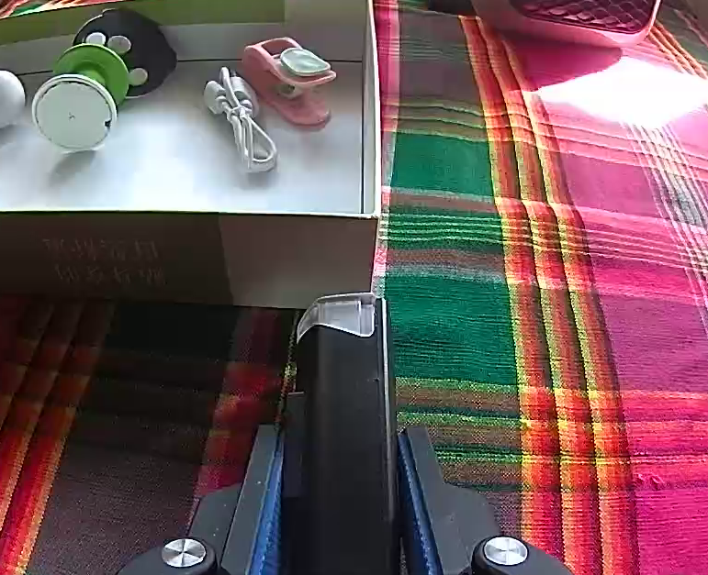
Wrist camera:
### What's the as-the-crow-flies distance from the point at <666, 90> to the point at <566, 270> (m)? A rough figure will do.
0.18 metres

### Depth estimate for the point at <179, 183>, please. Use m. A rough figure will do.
0.19 metres

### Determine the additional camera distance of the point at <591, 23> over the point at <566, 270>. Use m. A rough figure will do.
0.10 metres

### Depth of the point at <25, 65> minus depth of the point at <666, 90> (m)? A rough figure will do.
-0.04 metres

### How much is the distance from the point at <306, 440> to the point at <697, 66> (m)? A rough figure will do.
0.36 metres

